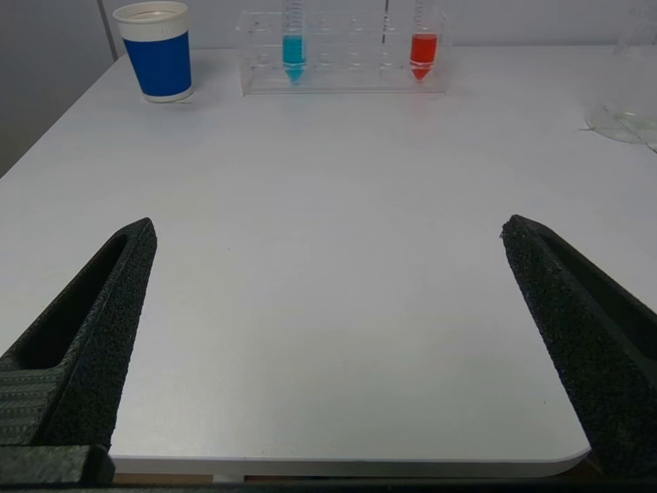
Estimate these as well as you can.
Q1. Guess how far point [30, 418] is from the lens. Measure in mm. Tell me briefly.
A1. Point [30, 418] has a depth from the camera of 62 millimetres.

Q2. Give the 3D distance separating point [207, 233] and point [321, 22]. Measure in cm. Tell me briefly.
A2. The 3D distance between point [207, 233] and point [321, 22] comes to 45.0 centimetres.

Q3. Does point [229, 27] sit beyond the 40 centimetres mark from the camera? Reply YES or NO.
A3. YES.

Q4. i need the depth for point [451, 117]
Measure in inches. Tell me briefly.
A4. Looking through the camera, point [451, 117] is about 18.8 inches away.

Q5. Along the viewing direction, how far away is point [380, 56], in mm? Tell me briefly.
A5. From the viewpoint of this photo, point [380, 56] is 550 millimetres away.

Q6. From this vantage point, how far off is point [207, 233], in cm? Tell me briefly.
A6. Measured from the camera, point [207, 233] is 32.7 centimetres away.

